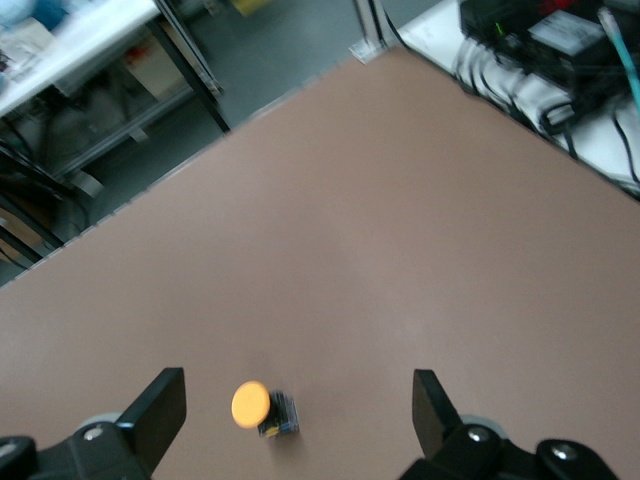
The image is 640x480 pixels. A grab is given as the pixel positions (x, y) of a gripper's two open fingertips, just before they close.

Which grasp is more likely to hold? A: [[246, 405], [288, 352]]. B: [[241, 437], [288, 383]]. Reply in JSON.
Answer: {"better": "B", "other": "finger_hits_object"}

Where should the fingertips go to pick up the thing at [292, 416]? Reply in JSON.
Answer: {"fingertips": [[253, 442], [276, 378]]}

